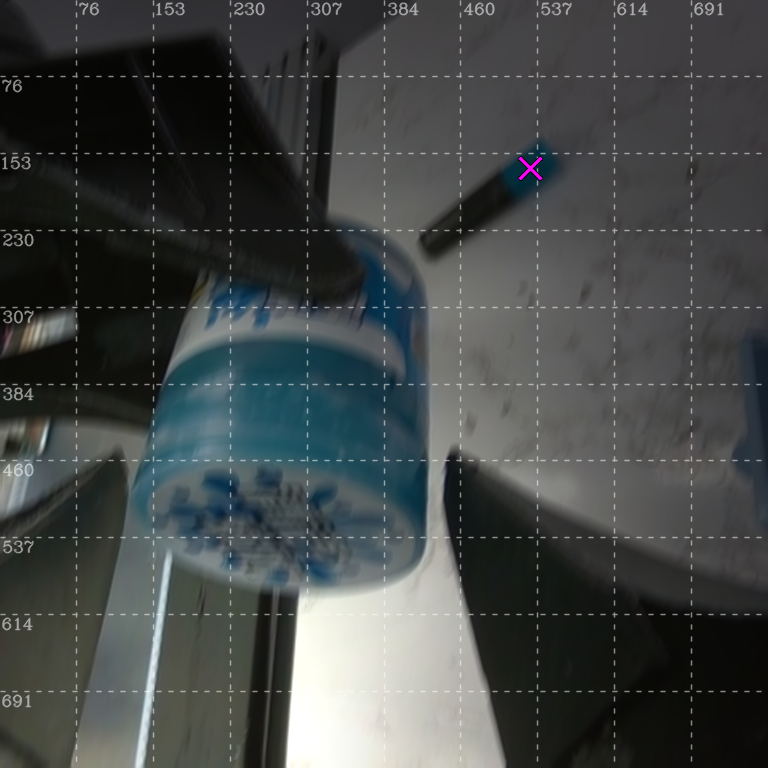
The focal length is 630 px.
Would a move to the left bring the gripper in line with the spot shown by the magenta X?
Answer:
no
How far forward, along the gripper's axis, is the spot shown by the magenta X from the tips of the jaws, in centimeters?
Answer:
29.3
